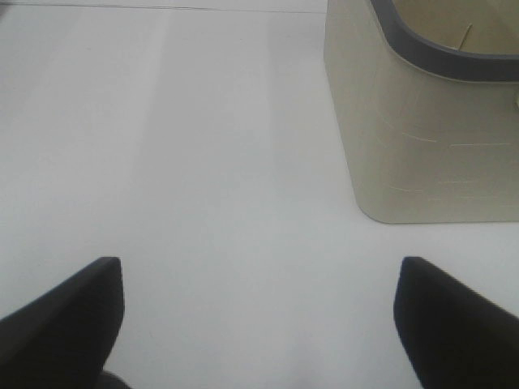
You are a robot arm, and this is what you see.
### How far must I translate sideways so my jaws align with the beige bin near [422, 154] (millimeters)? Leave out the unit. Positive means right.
132

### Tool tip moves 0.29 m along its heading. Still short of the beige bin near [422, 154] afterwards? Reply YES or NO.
NO

